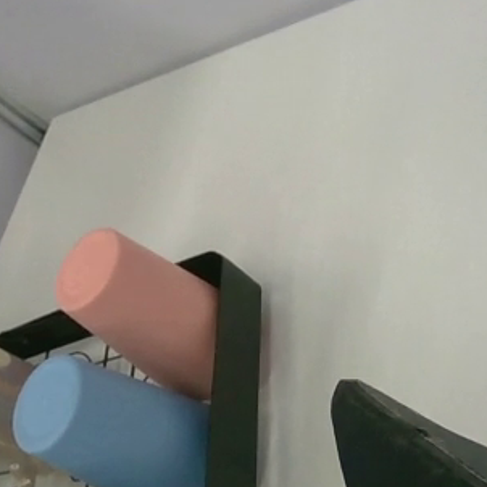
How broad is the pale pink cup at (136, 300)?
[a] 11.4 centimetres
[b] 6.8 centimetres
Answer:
b
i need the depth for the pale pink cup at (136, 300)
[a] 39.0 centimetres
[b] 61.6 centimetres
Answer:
a
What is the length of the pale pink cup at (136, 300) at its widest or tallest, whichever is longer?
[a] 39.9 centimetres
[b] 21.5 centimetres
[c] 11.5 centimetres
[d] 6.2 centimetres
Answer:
c
